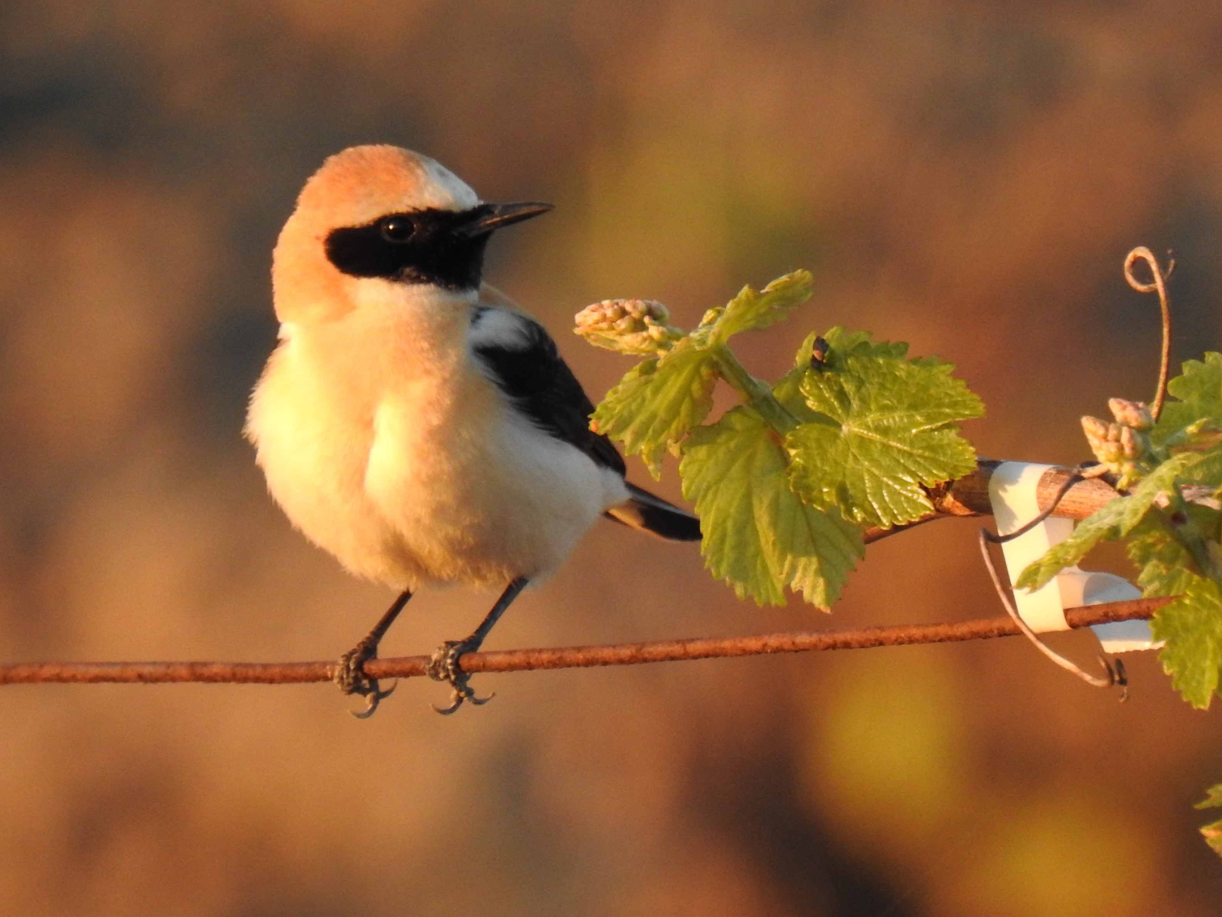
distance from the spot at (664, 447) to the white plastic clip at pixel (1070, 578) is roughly 79 mm
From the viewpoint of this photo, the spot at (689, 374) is 414 mm away.
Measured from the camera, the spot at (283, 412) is 627 mm away.
